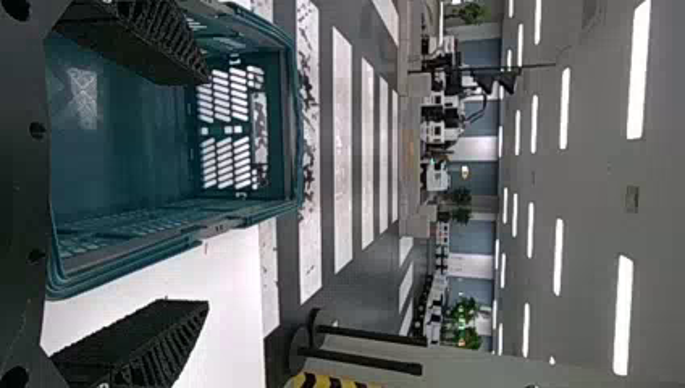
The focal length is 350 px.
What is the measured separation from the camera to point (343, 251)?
11.523ft

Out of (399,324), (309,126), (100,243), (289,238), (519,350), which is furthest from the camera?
(519,350)

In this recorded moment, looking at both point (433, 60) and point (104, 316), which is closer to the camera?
point (104, 316)

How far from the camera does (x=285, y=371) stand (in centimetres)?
239.6

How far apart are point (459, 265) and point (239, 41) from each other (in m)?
15.113

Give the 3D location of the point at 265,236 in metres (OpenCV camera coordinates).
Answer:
(-0.462, 0.267, 2.108)

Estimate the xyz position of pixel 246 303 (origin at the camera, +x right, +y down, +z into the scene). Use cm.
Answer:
(-16.8, 19.3, 60.9)

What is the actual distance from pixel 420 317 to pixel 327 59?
309.01 inches

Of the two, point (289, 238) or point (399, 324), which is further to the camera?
point (399, 324)

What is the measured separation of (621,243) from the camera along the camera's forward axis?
11.733 ft

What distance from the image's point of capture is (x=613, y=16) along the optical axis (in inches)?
156.08

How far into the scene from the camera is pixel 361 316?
4266 mm

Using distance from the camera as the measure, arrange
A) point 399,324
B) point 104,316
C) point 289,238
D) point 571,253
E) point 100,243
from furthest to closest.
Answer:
1. point 399,324
2. point 571,253
3. point 289,238
4. point 104,316
5. point 100,243

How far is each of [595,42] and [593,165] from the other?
5.177 feet

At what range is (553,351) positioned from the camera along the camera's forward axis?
18.915 ft

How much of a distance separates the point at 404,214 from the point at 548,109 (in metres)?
3.385

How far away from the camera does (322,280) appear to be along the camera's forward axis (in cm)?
299.6

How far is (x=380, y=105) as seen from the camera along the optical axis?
15.999 feet

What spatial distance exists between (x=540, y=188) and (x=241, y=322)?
7828mm

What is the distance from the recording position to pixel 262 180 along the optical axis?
44.7 cm

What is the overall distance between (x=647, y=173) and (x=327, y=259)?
298.3 centimetres

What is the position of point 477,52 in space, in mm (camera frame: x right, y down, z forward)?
(5012, -5210, 12966)

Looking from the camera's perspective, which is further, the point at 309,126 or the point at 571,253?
the point at 571,253
